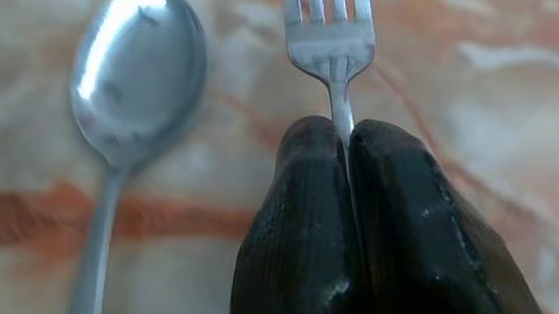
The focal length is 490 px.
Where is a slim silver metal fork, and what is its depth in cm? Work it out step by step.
Position in the image: (333, 49)
Edge pixels: (286, 31), (371, 21)
Apparent size = √((371 − 286)² + (31 − 21)²) = 86 px
Actual size ≈ 2.4 cm
Depth = focal length × actual size / apparent size = 490 × 2.4 / 86 = 13.7 cm
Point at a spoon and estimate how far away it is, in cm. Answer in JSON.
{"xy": [140, 69], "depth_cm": 13.5}
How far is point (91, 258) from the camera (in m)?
0.11
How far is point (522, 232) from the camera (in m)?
0.11
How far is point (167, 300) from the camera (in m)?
0.10
